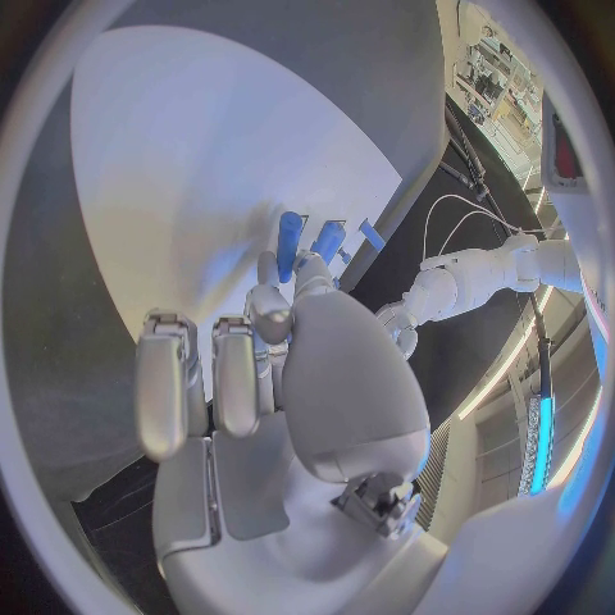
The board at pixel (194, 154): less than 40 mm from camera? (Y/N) N
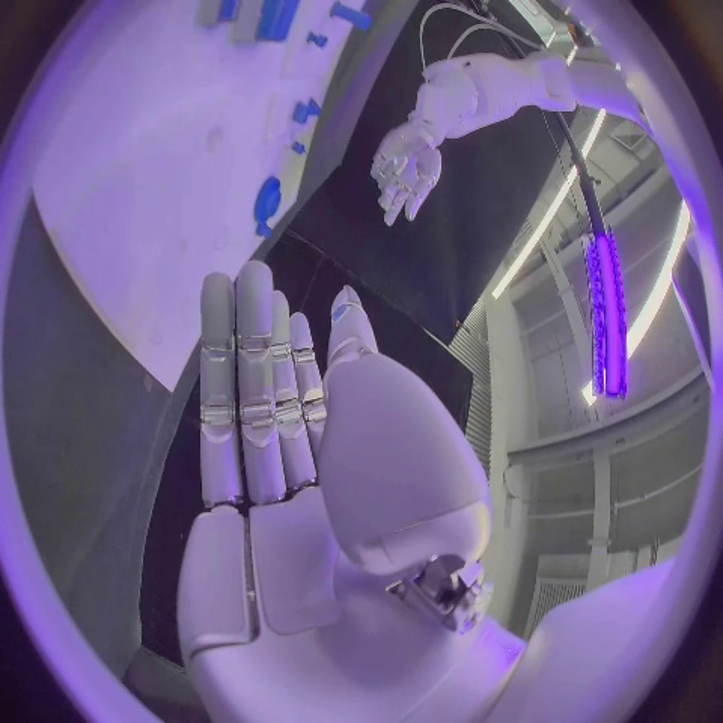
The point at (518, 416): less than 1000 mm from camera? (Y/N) N
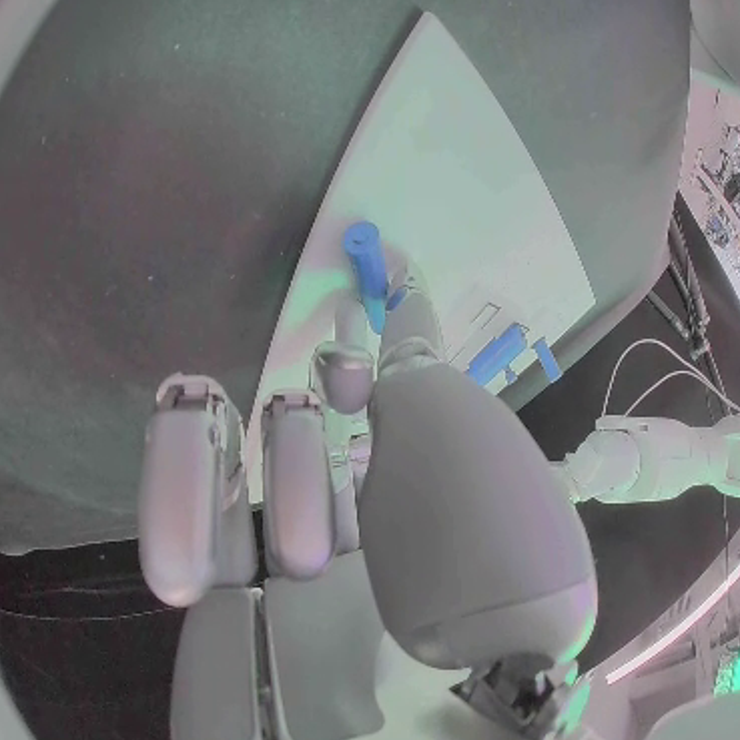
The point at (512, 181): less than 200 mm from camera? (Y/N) Y
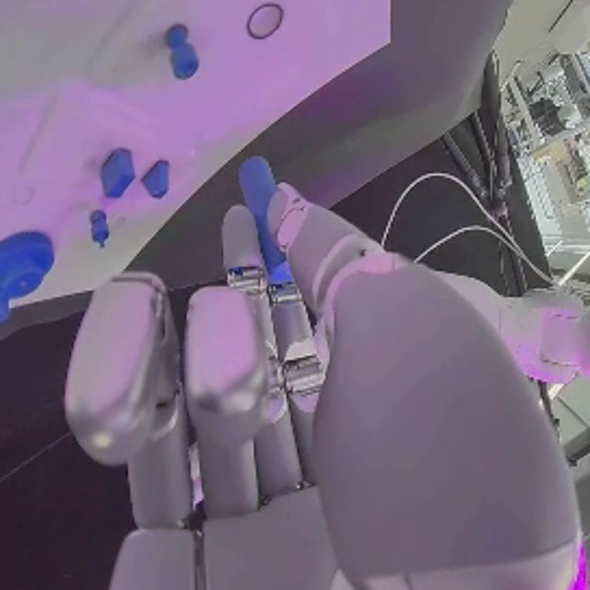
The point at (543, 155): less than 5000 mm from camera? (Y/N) Y
